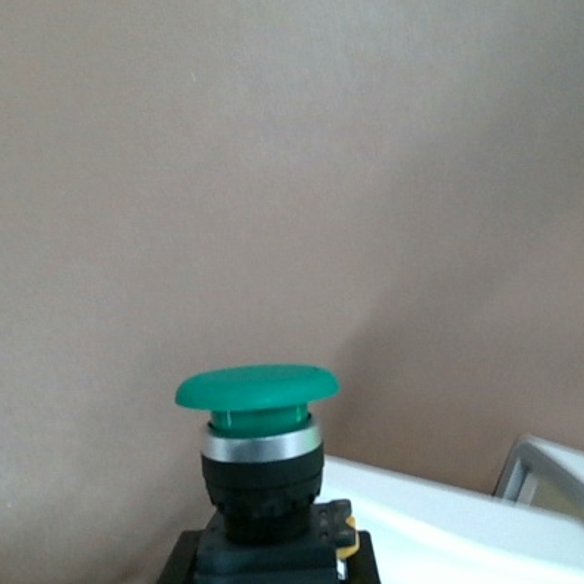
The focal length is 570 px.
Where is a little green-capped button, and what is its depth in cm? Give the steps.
Location: (260, 400)
Edges: (187, 407), (333, 394)
Span in the image = sqrt((333 - 187)^2 + (407 - 394)^2) = 147 px
Actual span: about 3.5 cm
Distance = focal length * actual span / span in the image = 570 * 3.5 / 147 = 13.6 cm
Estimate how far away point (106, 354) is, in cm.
31.4
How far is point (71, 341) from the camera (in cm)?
31.2
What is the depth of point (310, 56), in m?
0.284
